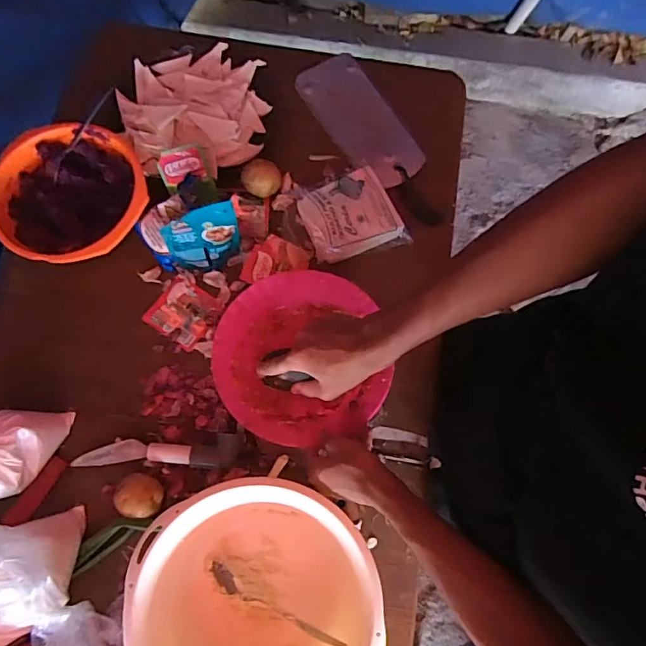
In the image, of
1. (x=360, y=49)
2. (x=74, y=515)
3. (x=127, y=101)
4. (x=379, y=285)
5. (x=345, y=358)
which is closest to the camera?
(x=345, y=358)

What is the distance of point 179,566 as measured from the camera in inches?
21.50

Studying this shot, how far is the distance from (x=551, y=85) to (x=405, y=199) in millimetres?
1287

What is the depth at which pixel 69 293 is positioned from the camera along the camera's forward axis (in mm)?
694

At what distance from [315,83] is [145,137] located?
0.877 feet

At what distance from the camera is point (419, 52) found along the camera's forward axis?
164.6cm

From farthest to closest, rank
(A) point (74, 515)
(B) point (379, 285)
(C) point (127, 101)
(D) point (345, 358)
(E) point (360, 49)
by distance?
(E) point (360, 49) > (C) point (127, 101) > (B) point (379, 285) > (A) point (74, 515) > (D) point (345, 358)

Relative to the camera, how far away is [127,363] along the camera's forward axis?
64.9cm

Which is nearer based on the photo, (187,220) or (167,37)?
(187,220)

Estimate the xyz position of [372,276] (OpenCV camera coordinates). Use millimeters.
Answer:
(70, -63, 686)

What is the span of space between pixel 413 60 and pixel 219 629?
5.553 feet

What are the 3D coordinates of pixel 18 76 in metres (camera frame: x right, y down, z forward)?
(-0.521, -0.419, 0.893)

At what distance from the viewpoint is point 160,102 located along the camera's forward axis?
2.441 ft

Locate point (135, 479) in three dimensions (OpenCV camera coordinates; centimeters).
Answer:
(-21.9, 18.4, 56.5)

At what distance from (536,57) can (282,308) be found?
1502mm

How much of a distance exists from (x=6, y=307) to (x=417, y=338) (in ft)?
1.91

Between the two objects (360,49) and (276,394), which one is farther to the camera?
(360,49)

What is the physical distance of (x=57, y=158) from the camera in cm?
69.7

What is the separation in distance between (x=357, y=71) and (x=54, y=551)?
30.61 inches

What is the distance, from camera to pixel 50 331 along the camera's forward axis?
679 millimetres

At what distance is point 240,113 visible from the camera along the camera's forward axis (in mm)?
759

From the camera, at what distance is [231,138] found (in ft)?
2.40
